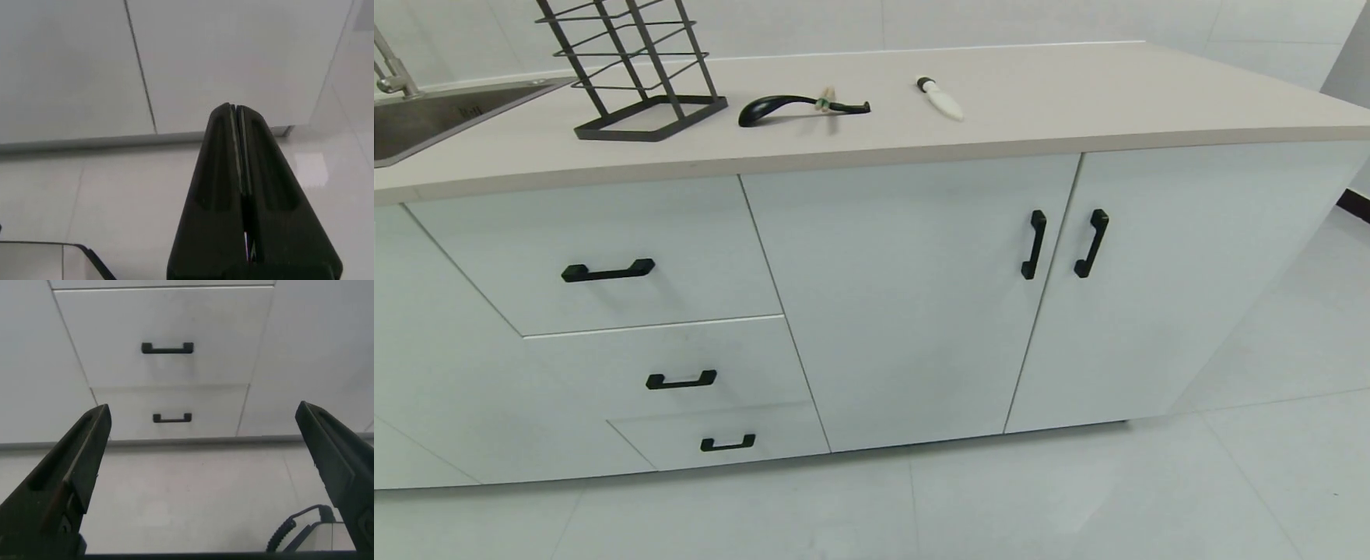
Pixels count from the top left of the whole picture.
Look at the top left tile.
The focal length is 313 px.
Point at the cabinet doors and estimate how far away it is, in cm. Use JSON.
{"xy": [232, 29], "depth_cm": 57.8}
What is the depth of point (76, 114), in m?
0.707
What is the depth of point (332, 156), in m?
0.880
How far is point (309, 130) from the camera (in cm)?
93.8
